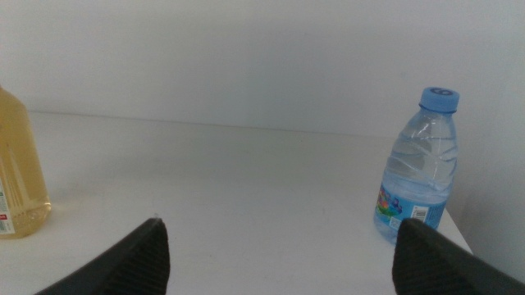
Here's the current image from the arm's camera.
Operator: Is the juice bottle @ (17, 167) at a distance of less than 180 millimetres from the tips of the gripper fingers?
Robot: no
